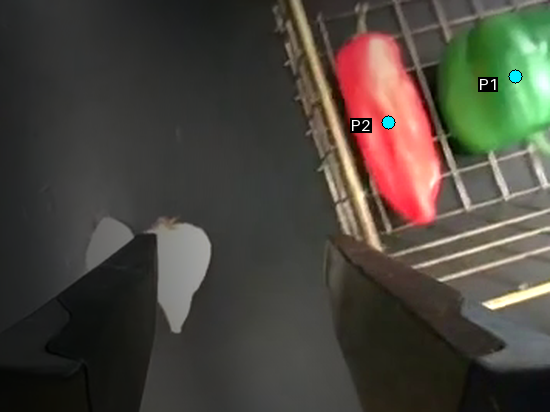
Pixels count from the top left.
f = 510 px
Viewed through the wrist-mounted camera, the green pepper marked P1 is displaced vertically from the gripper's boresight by 10 millimetres up.
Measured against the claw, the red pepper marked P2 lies right.
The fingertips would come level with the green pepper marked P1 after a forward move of 182 millimetres.
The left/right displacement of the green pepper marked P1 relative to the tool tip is 160 millimetres to the right.
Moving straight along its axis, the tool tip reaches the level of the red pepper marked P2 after 206 millimetres.
